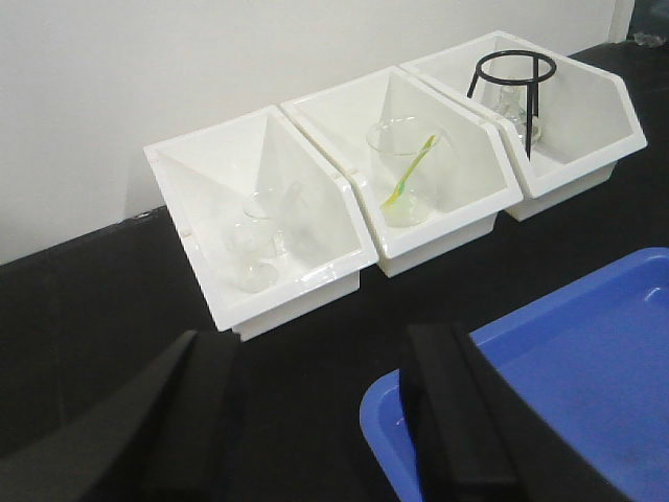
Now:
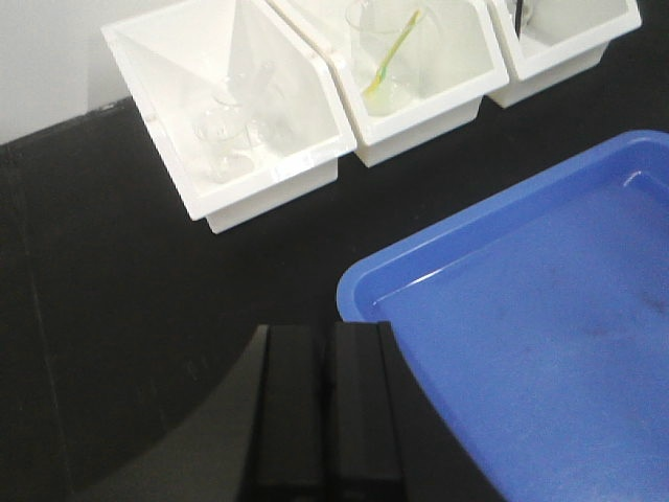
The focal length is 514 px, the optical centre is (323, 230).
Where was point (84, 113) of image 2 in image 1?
[120, 221]
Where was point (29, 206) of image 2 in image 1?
[62, 312]
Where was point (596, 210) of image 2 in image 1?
[619, 326]
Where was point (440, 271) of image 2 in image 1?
hidden
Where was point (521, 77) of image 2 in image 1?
[534, 195]
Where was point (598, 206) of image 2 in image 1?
[620, 322]
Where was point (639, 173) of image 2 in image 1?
[658, 289]
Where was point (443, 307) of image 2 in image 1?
hidden
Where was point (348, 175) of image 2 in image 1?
[370, 283]
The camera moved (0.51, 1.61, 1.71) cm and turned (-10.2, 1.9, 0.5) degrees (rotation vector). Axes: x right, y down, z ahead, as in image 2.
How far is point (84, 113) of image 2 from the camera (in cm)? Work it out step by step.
Match in image 1: (120, 221)
Lens distortion: small
Without the rotation = (120, 221) rotated by (10.2, -1.9, -0.5) degrees = (95, 129)
Parallax in y = 129 − 113 = 16 px
Pixels from centre = 129 − 230 = -101 px
Depth = (focal length × move down − pixels from centre × move ahead) ÷ parallax = (514 × 1.61 − (-101) × 1.71) ÷ 16 = (827.54 − (-172.71)) ÷ 16 = 1000.25 ÷ 16 = 62.5 cm
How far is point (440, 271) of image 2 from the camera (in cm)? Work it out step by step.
Match in image 1: hidden, so can't triangulate
Estimated depth ≈ 41.5 cm
